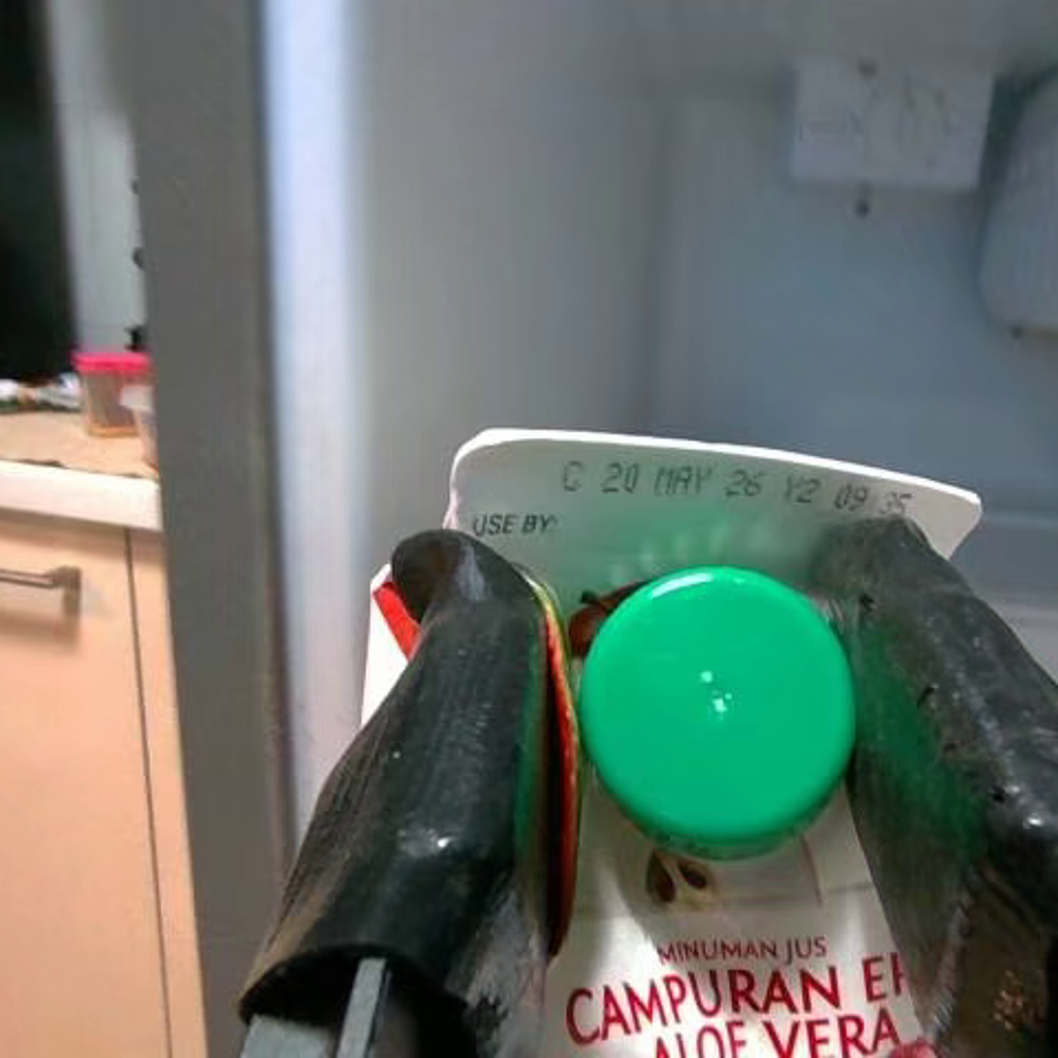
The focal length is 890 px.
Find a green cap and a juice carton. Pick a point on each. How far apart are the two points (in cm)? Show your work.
Green cap: pixel (719, 708), depth ≈ 8.3 cm
Juice carton: pixel (737, 884), depth ≈ 9.1 cm
Offset across the image ≈ 2.0 cm
Depth offset = 9.1 - 8.3 = 0.8 cm
Distance = sqrt(offset across the image^2 + depth offset^2) = sqrt(2.0^2 + 0.8^2) = 2.2 cm
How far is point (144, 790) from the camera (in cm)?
72.9
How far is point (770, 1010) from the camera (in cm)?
8.9
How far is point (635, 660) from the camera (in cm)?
8.4
